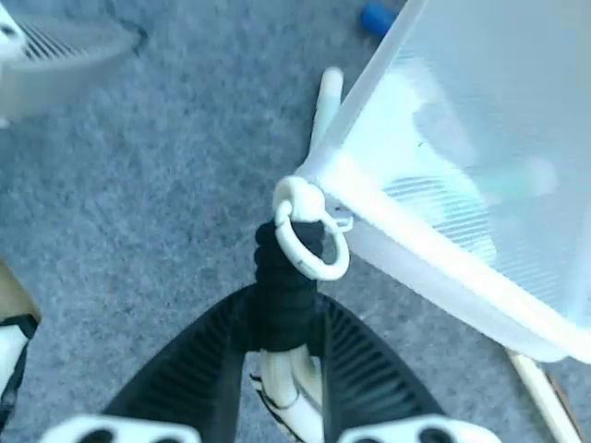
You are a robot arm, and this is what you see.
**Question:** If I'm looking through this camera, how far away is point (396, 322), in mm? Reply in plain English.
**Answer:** The estimated depth of point (396, 322) from the camera is 222 millimeters.

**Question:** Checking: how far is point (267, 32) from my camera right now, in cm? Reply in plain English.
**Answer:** The depth of point (267, 32) is 22.8 centimeters.

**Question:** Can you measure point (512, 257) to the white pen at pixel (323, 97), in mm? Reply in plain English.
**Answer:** The 3D distance between point (512, 257) and the white pen at pixel (323, 97) comes to 132 millimeters.

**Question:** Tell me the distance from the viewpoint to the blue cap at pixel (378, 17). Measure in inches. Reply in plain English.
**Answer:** From where the picture was taken, the blue cap at pixel (378, 17) is about 8.9 inches away.

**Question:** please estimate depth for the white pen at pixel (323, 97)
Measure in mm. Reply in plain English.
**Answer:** The estimated depth of the white pen at pixel (323, 97) from the camera is 221 millimeters.

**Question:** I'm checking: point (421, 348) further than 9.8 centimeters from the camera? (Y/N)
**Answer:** Y.

